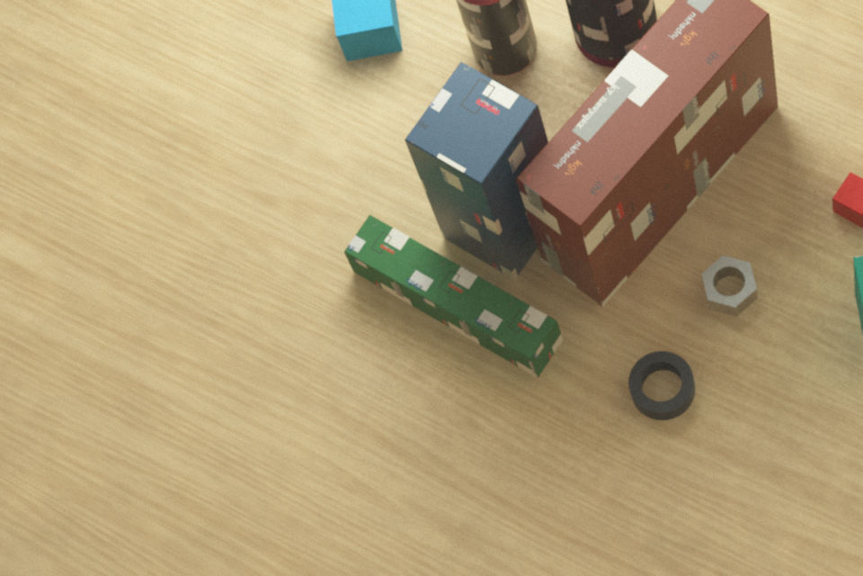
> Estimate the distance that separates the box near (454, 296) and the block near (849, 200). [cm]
31 cm
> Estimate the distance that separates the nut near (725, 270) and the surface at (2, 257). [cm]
59 cm
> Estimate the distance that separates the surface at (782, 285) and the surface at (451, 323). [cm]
26 cm
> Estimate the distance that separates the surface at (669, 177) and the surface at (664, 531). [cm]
27 cm
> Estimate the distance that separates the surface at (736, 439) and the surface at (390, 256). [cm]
30 cm
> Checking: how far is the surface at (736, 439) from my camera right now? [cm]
213 cm
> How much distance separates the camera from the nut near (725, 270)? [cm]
217 cm
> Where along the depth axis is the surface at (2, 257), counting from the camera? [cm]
228 cm
